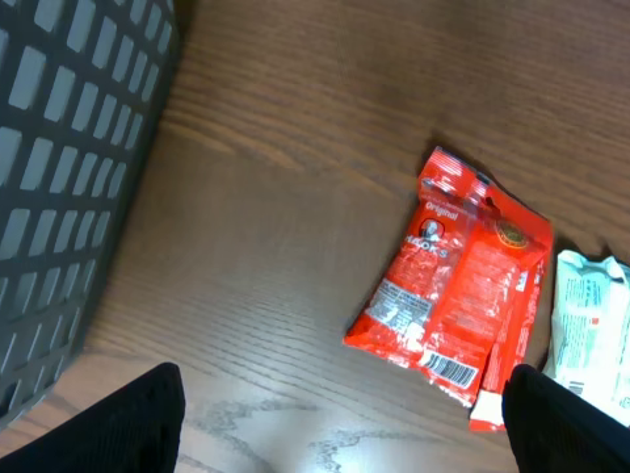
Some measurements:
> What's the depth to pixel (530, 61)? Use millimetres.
about 332 mm
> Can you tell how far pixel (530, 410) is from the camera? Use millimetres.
about 81 mm
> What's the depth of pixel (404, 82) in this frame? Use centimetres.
about 34.0 cm
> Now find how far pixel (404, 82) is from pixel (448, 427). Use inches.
about 11.1 in
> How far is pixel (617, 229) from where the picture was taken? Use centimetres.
about 32.6 cm
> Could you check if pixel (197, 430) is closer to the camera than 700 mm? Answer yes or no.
yes
